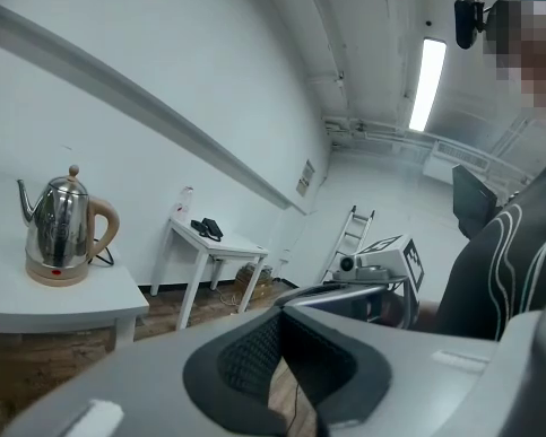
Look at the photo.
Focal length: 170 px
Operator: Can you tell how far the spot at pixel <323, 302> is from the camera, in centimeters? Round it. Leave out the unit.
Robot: 12
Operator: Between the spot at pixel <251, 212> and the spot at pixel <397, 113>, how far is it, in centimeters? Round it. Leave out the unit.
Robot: 255
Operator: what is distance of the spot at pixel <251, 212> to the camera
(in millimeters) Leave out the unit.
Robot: 2124
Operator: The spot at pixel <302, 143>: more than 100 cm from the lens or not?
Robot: Yes.
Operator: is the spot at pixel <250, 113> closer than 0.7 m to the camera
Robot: No.
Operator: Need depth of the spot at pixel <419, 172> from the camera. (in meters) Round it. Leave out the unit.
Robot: 2.50
